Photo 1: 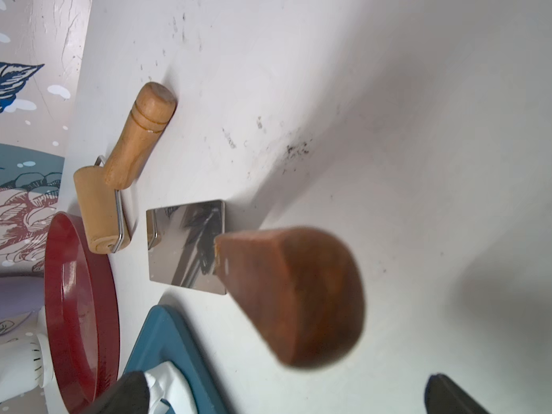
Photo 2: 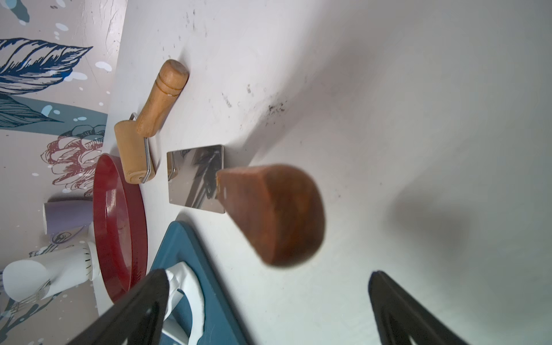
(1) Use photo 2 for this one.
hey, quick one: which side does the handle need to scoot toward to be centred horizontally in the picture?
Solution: Right
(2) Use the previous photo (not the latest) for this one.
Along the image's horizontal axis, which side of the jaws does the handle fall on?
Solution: Left
